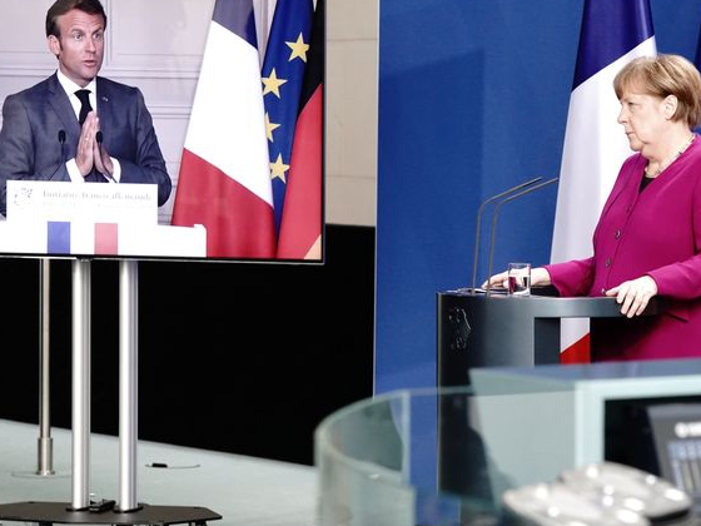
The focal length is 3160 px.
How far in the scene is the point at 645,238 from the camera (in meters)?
6.78

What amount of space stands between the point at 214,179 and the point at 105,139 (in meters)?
0.34

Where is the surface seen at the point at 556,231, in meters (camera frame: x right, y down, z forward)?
(0.61, -0.09, 9.30)

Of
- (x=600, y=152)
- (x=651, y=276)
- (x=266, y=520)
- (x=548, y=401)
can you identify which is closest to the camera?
(x=548, y=401)

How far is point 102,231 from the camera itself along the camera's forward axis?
9191 millimetres

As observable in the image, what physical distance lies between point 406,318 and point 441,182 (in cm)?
58

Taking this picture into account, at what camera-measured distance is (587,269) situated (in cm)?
731

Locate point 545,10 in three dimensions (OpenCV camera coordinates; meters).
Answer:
(0.64, -0.83, 10.46)

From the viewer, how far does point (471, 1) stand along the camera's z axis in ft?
35.7

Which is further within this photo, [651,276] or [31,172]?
[31,172]

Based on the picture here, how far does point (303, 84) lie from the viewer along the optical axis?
9.31 meters

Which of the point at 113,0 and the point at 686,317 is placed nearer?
the point at 686,317

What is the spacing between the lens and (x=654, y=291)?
636 centimetres

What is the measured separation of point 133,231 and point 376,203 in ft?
9.31

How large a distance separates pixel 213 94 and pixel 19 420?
6.02m

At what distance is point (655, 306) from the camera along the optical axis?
21.6ft

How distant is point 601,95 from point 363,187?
10.4 ft

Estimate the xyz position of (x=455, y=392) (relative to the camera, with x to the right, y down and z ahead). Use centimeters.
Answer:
(11, 14, 343)

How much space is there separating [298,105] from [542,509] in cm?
634

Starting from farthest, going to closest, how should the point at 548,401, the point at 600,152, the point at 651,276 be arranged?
the point at 600,152
the point at 651,276
the point at 548,401

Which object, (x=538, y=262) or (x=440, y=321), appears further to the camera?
(x=538, y=262)

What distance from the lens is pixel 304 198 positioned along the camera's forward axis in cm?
933

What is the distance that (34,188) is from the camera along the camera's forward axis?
9.21 meters
